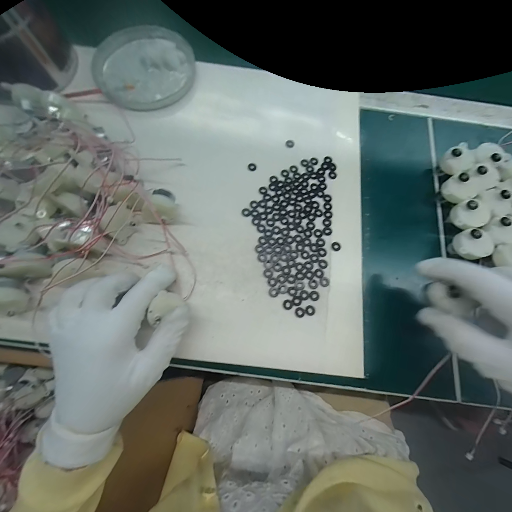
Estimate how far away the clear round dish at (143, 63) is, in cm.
29.8
